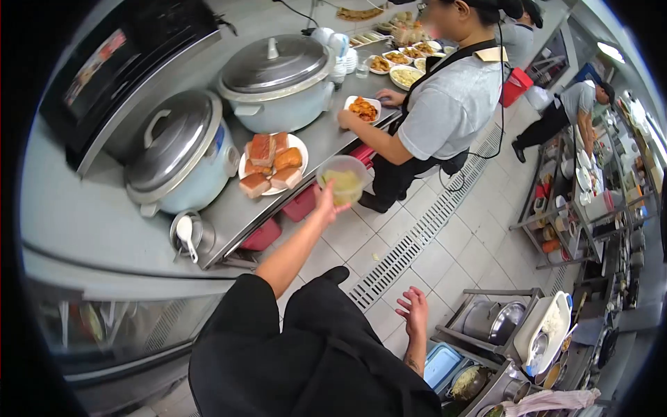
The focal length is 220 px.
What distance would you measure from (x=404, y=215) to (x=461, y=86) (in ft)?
4.167

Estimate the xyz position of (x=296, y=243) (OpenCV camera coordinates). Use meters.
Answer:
(-0.115, 0.062, 0.445)

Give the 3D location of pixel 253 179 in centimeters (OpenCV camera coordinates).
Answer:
(-32.3, -11.6, 66.0)

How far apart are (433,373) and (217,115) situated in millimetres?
1524

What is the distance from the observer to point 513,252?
1567mm

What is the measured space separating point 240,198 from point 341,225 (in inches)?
34.61

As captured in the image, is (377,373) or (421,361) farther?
(421,361)

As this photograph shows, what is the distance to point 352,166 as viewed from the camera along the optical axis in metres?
0.645

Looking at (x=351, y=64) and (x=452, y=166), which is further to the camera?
(x=351, y=64)

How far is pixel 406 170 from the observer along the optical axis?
0.805 m

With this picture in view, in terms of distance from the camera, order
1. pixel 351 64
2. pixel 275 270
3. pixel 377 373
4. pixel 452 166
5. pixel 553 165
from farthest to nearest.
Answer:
1. pixel 553 165
2. pixel 351 64
3. pixel 452 166
4. pixel 275 270
5. pixel 377 373

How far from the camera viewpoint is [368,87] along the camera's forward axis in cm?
102.6

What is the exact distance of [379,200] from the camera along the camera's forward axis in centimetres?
116.6

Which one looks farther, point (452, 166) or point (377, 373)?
point (452, 166)

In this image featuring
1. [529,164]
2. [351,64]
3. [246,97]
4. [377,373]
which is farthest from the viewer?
[529,164]

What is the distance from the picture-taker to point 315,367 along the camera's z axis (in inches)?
7.00

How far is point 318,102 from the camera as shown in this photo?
72.0 centimetres

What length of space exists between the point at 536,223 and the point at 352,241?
153.8cm

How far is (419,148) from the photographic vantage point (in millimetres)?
513

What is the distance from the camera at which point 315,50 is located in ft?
1.938

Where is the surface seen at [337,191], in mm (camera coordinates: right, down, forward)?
(-40, -67, 646)

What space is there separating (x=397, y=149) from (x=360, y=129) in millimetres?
162

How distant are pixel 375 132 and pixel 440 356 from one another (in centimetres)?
117.4
